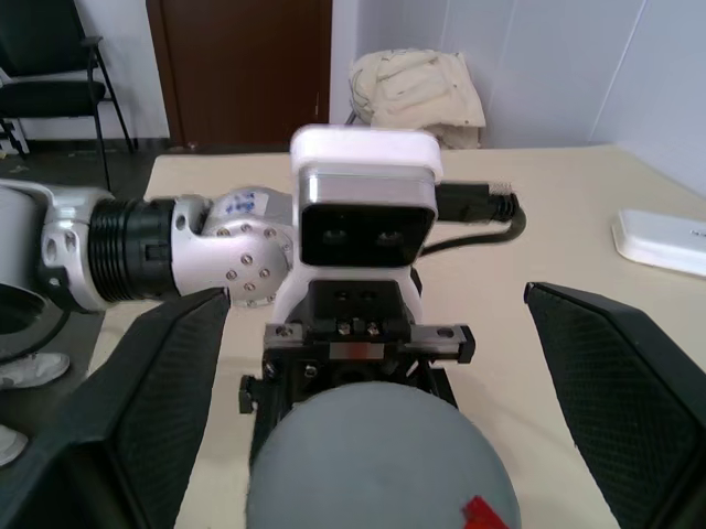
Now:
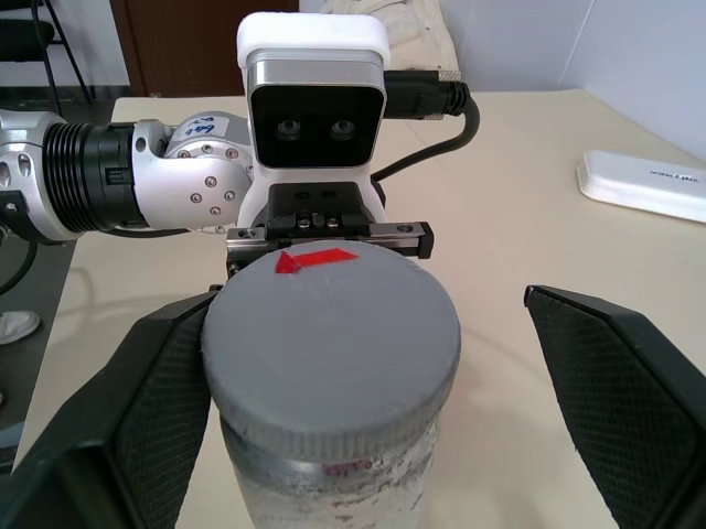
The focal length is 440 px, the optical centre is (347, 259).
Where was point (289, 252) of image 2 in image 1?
moved
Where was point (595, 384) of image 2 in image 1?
on the gripper
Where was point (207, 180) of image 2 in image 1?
[244, 258]
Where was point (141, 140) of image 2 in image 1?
[181, 218]
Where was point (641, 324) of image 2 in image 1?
on the gripper
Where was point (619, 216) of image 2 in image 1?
[660, 280]
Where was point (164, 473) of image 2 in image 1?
on the gripper
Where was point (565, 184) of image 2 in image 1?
[600, 245]
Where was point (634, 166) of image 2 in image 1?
[674, 227]
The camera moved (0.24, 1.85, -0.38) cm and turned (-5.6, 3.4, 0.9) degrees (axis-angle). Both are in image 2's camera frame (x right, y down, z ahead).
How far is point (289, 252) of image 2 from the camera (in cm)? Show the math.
Same point in image 1: it moved, so can't triangulate
Depth ≈ 9.4 cm
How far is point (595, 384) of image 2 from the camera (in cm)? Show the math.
Same point in image 1: it moves with the camera, so can't triangulate
Depth ≈ 7.6 cm
